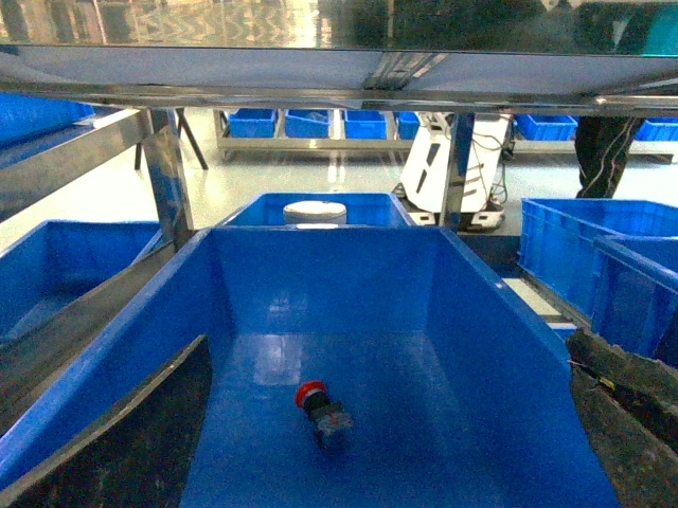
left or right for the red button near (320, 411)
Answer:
Left.
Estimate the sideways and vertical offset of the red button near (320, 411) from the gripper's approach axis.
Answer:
0.034 m left, 0.289 m down.
